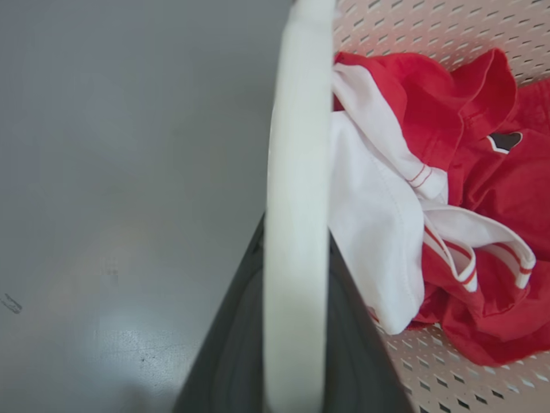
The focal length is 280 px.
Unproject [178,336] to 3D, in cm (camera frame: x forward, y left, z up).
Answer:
(21.1, 7.1, -9.6)

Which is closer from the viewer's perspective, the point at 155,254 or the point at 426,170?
the point at 426,170

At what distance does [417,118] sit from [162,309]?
8.24 inches

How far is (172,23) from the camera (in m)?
0.182

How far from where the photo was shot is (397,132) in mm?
130

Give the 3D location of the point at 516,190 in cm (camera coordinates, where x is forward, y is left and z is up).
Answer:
(17.8, -16.1, 1.0)

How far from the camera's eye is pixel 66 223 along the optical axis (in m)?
0.183

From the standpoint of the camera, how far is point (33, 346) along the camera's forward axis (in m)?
0.185

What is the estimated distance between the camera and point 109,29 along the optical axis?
17.4cm

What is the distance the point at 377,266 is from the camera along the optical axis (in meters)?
0.131

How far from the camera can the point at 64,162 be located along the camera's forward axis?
17.8 centimetres

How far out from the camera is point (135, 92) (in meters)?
0.183

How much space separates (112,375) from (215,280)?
9.8cm

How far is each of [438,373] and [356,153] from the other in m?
0.139

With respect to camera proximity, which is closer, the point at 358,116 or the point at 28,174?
the point at 358,116

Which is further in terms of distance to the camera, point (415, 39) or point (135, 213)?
point (135, 213)

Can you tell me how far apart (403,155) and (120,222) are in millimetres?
180

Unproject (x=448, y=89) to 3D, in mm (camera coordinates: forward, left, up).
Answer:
(153, -99, 66)

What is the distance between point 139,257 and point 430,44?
0.740ft

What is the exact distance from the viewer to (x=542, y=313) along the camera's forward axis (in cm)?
14.9

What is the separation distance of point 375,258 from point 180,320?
0.153 meters
